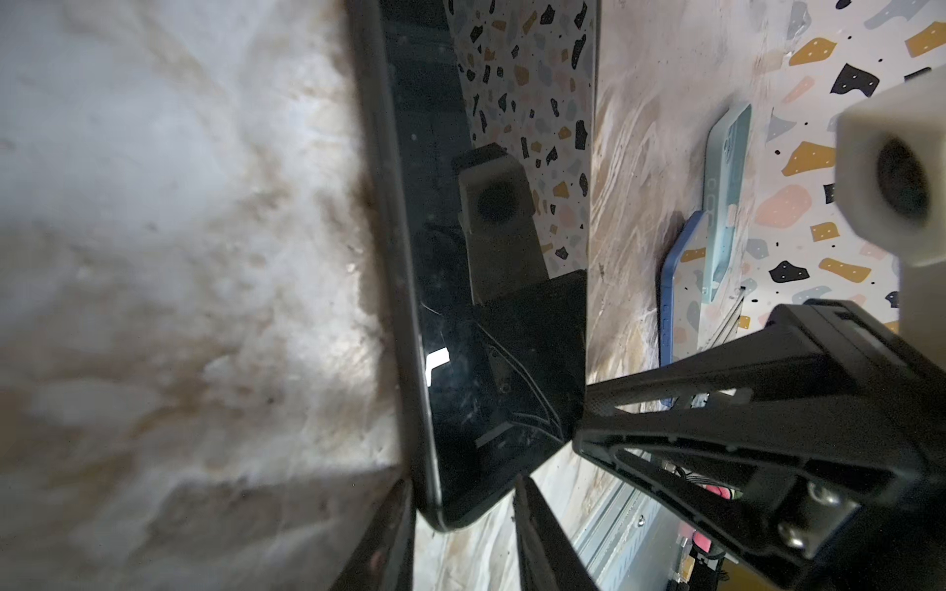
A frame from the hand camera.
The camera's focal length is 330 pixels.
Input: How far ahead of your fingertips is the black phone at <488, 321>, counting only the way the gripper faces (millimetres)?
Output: about 20 millimetres
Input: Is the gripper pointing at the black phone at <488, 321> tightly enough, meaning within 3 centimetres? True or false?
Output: false
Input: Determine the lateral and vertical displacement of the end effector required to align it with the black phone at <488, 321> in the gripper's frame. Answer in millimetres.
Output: right by 7 millimetres and up by 44 millimetres
